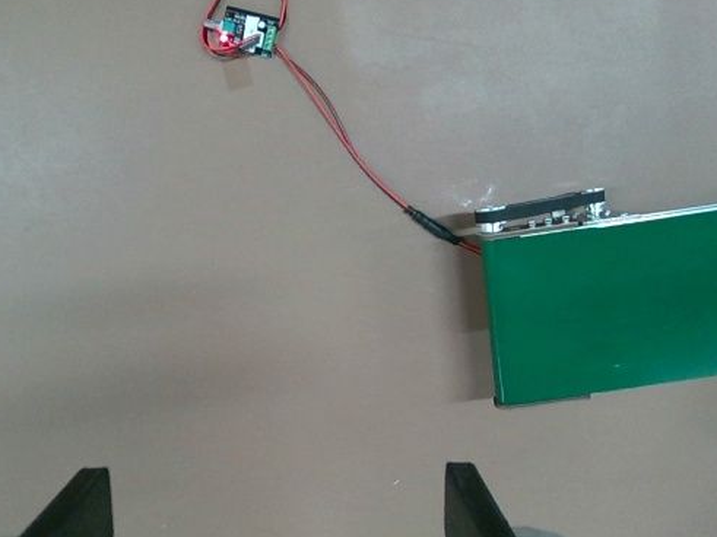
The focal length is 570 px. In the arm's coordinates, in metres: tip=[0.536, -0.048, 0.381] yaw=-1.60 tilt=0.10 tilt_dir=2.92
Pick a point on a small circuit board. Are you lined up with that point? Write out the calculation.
Small circuit board: pixel (243, 25)
Where the gripper would land: (313, 255)
Error right in the image ≈ -0.058 m
Error up in the image ≈ 0.212 m
Image right, in the arm's axes = (cos(yaw), sin(yaw)) = (cos(-1.60), sin(-1.60)) = (-0.029, -1.000)
Image up, in the arm's axes = (-sin(yaw), cos(yaw)) = (1.000, -0.029)
Move = error right * image right + error up * image up = -0.058 * (-0.029, -1.000) + 0.212 * (1.000, -0.029) = (0.214, 0.052) m
New position = tip + move = (0.536, -0.048) + (0.214, 0.052) = (0.750, 0.004) m
Distance to move = sqrt(0.214^2 + 0.052^2) = 0.220 m
Lined up (within 0.02 m)? 0.220 >= 0.02, so no
